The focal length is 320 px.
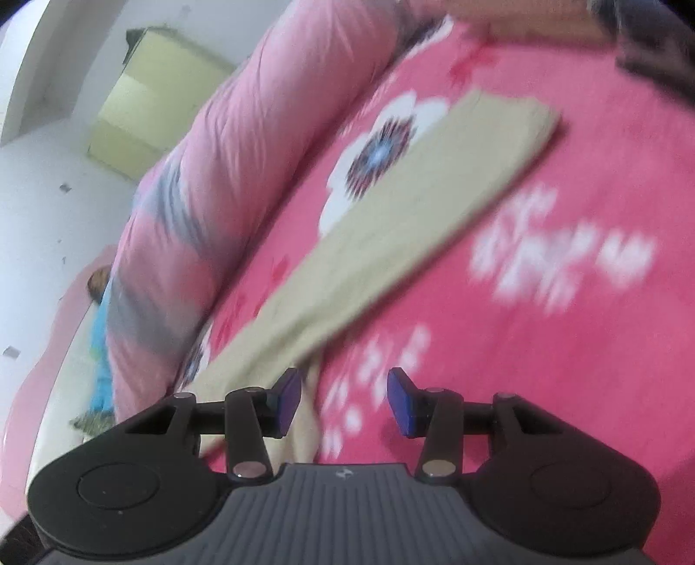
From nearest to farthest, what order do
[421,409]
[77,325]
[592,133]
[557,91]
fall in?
[421,409] < [592,133] < [557,91] < [77,325]

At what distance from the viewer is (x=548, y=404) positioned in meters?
0.119

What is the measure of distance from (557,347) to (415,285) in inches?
4.56

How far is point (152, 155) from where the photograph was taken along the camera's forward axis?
66.98 inches

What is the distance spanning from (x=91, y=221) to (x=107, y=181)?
1.460 feet

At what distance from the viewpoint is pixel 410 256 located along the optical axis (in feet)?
0.784

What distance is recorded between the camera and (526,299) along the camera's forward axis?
15.2 centimetres

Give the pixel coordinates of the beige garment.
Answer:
(391, 234)

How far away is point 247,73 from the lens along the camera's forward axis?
19.03 inches

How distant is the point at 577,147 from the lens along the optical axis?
15.8 cm

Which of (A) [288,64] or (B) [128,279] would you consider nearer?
(A) [288,64]

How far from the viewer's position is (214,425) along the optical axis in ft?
0.273

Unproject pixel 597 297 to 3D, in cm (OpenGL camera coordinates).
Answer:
(11.8, 0.0, -12.0)

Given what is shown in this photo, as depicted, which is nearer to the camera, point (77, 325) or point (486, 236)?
point (486, 236)

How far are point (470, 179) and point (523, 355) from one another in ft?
0.473

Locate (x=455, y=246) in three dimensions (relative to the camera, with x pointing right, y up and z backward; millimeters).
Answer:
(75, 35, -213)

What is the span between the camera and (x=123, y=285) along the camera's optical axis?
0.550 meters

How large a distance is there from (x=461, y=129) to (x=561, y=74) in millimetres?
120
